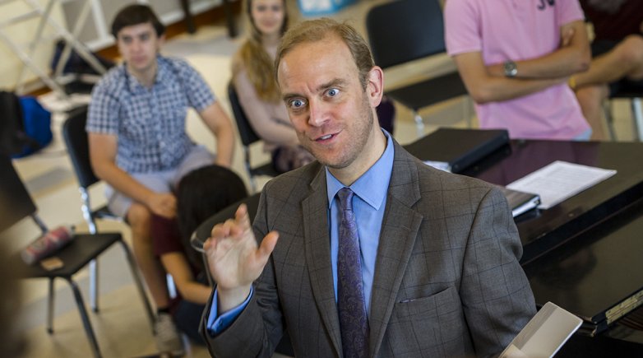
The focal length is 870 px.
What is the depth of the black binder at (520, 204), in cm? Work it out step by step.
Edge pixels: (503, 187), (516, 217)
Real size ≈ 8.4 cm
Size in pixels = sqrt((516 - 503)^2 + (217 - 187)^2) = 33 px
Distance = focal length * real size / size in pixels = 870 * 8.4 / 33 = 221.5 cm
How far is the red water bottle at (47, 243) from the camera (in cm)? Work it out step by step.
Edge pixels: (21, 258), (74, 228)
Real size ≈ 25.4 cm
Size in pixels = sqrt((74 - 21)^2 + (258 - 228)^2) = 61 px
Distance = focal length * real size / size in pixels = 870 * 25.4 / 61 = 362.3 cm
